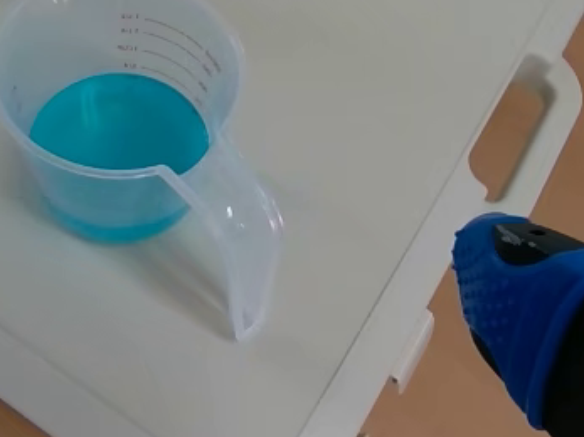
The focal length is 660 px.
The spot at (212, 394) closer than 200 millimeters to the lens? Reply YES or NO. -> NO
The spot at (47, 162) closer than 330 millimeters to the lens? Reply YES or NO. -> YES
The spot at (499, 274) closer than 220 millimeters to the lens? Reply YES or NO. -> YES
